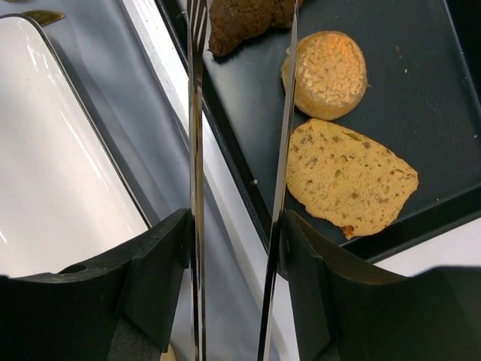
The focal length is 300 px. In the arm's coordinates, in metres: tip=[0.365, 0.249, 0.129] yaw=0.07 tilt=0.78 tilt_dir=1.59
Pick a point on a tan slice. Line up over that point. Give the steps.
Tan slice: at (349, 180)
Spot straight below the gripper: (234, 189)
Offset right in the image ≈ 0.093 m
Offset up in the image ≈ 0.010 m
Image right, in the arm's axes = (cos(yaw), sin(yaw)) = (cos(0.07), sin(0.07)) = (0.998, 0.070)
Image up, in the arm's axes = (-sin(yaw), cos(yaw)) = (-0.070, 0.998)
Move = offset right × image right + offset up × image up = 0.093 × (0.998, 0.070) + 0.010 × (-0.070, 0.998) = (0.092, 0.016) m
Target = tip + move = (0.365, 0.249) + (0.092, 0.016) = (0.457, 0.265) m
Length of the move = √(0.092² + 0.016²) = 0.093 m
Lined up already (within 0.02 m)? 0.093 ≥ 0.02, so no
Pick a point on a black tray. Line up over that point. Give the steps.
Black tray: at (419, 108)
Spot straight below the gripper: (234, 189)
Offset right in the image ≈ 0.163 m
Offset up in the image ≈ 0.071 m
Image right, in the arm's axes = (cos(yaw), sin(yaw)) = (cos(0.07), sin(0.07)) = (0.998, 0.070)
Image up, in the arm's axes = (-sin(yaw), cos(yaw)) = (-0.070, 0.998)
Move = offset right × image right + offset up × image up = 0.163 × (0.998, 0.070) + 0.071 × (-0.070, 0.998) = (0.158, 0.082) m
Target = tip + move = (0.365, 0.249) + (0.158, 0.082) = (0.523, 0.331) m
Length of the move = √(0.158² + 0.082²) = 0.178 m
Lined up already (within 0.02 m)? 0.178 ≥ 0.02, so no
